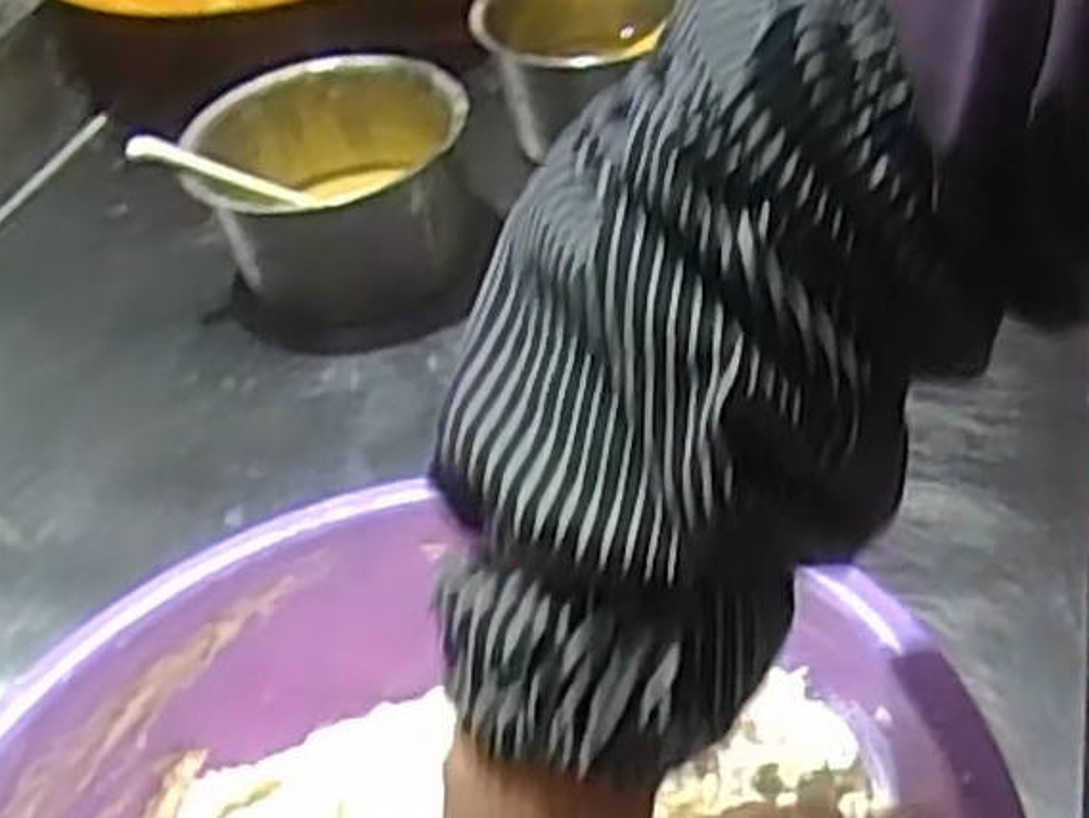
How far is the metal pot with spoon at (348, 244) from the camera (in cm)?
89.3
